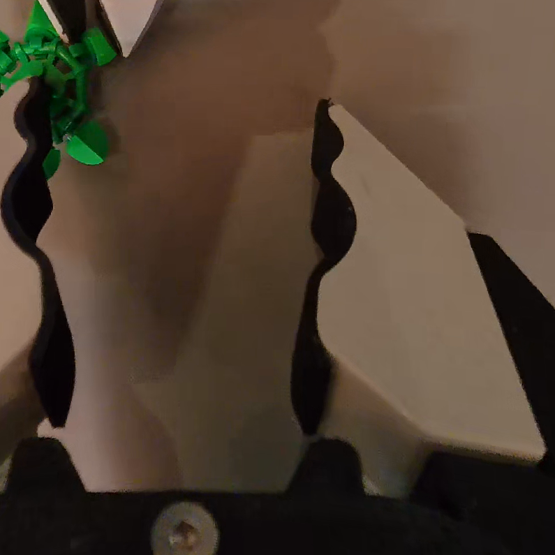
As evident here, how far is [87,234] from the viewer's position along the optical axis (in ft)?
0.509

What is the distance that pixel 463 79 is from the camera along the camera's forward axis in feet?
0.527

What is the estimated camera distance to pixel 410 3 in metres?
0.158

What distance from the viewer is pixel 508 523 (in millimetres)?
66

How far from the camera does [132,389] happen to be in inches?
6.25

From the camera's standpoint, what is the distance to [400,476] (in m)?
0.076

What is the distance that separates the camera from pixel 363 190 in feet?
0.334

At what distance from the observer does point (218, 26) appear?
0.154m

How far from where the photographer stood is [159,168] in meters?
0.156
